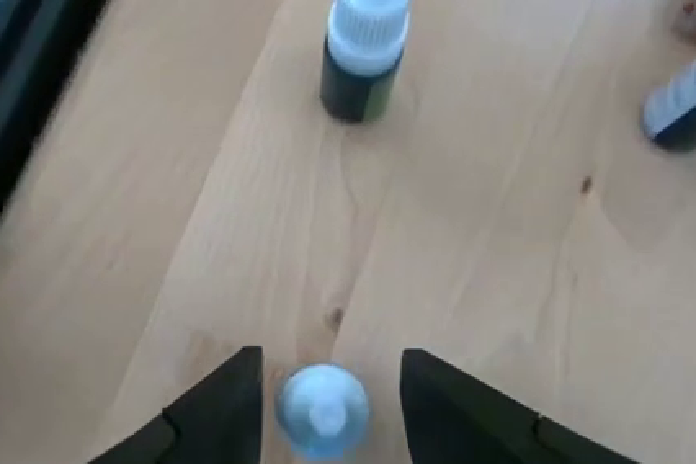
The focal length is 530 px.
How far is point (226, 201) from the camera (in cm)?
14.3
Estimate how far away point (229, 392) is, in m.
0.082
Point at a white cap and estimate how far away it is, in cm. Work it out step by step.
Location: (368, 22)
Opposite edges: (329, 33), (406, 33)
Span in pixels = 406 - 329 = 77 px
Actual span ≈ 1.7 cm
Depth = focal length · actual span / span in pixels = 530 · 1.7 / 77 = 11.7 cm
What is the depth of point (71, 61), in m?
0.156
